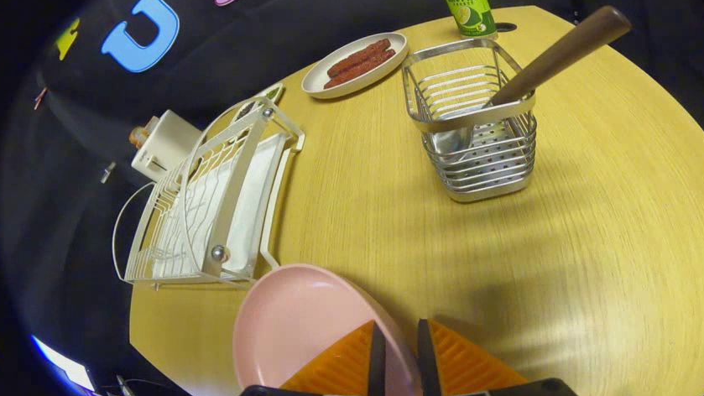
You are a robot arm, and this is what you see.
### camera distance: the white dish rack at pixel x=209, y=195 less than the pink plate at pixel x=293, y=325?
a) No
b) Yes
a

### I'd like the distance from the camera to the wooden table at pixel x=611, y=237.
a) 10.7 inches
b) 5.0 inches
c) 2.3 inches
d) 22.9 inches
b

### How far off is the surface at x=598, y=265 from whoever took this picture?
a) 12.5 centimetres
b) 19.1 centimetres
a

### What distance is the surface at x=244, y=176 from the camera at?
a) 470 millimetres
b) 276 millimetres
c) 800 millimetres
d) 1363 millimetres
b

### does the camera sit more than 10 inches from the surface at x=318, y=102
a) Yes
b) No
a

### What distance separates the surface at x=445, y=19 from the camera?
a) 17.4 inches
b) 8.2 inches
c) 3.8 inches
a

